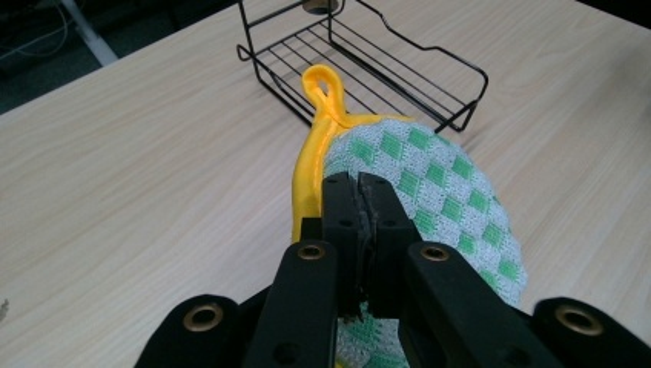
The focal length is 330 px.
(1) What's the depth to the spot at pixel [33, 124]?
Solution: Around 0.346 m.
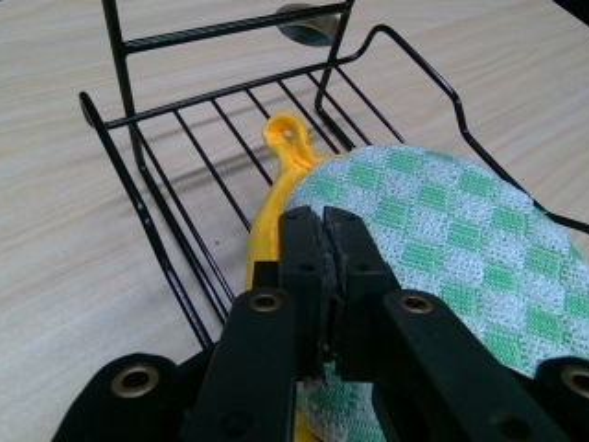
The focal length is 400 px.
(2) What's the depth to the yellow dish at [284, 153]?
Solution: Around 0.158 m.
